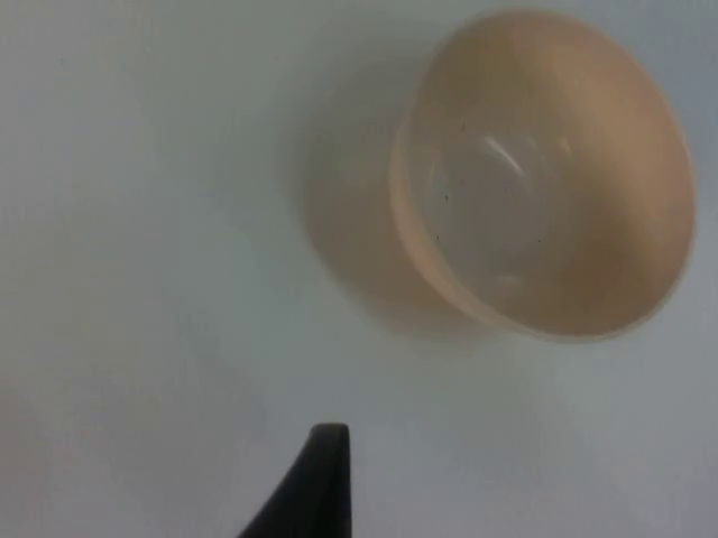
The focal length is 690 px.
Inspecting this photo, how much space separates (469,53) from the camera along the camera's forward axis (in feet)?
0.983

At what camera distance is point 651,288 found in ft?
1.016

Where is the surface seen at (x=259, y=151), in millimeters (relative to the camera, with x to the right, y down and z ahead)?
(-48, -60, 316)

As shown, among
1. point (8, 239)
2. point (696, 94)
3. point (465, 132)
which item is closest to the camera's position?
point (8, 239)

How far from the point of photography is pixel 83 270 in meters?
0.278

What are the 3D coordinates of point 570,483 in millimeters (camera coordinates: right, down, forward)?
(101, 99, 340)

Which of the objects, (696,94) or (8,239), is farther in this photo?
(696,94)

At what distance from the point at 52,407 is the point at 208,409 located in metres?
0.059

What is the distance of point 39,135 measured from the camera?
0.285 meters

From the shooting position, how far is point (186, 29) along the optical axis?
31.5 cm

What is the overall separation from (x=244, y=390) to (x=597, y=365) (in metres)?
0.184

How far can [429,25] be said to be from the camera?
36.2 centimetres

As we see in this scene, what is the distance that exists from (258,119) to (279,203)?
0.041 m

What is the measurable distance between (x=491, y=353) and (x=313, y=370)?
0.300 ft

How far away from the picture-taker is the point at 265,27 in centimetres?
32.9

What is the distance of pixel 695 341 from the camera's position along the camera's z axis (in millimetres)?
382

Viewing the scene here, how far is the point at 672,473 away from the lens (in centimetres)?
36.1

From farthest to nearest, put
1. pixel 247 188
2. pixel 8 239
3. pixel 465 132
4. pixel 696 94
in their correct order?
1. pixel 696 94
2. pixel 465 132
3. pixel 247 188
4. pixel 8 239

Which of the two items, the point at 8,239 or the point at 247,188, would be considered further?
the point at 247,188

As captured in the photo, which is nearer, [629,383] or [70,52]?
[70,52]

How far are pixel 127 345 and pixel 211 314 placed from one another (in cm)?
3.6

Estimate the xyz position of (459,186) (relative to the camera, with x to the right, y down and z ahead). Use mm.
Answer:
(49, -48, 350)

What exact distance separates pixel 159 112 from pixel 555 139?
0.194m
